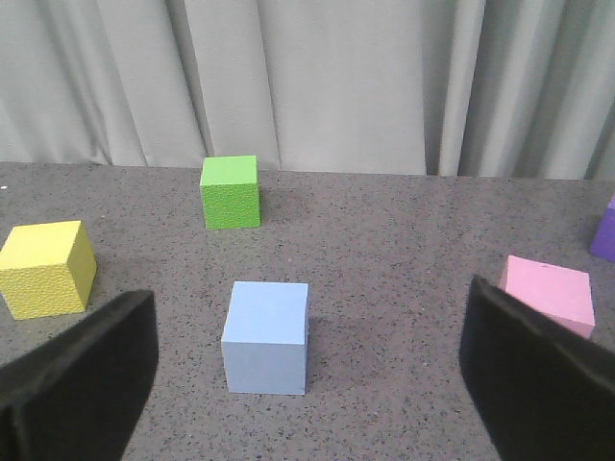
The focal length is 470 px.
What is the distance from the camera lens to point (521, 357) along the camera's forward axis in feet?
0.274

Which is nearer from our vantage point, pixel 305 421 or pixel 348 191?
pixel 305 421

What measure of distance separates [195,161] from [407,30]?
0.322 metres

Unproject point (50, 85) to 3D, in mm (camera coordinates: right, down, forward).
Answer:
(-326, -156, 601)

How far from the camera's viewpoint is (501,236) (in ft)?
1.723

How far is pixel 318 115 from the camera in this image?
611mm

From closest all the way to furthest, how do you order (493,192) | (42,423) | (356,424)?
(42,423)
(356,424)
(493,192)

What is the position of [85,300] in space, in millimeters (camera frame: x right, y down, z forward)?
(-207, 84, 440)

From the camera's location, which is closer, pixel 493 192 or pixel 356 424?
pixel 356 424

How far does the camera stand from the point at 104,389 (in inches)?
3.17

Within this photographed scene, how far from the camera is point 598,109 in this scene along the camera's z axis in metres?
0.574

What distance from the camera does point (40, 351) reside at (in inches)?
2.87

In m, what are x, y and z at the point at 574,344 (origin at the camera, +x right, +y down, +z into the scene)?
(0.042, 0.022, 0.076)

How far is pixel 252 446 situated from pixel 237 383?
4.5cm

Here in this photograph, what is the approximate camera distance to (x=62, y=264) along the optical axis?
402 millimetres

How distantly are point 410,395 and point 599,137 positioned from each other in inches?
18.18

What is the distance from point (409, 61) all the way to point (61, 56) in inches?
16.86

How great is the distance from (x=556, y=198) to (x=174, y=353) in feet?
1.572

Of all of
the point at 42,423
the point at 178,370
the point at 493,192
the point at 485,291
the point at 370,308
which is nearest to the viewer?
the point at 42,423

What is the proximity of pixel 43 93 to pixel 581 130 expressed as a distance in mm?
680

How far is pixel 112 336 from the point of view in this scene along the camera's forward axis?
0.084 meters

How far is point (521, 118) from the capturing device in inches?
23.99

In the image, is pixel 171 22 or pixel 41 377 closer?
pixel 41 377
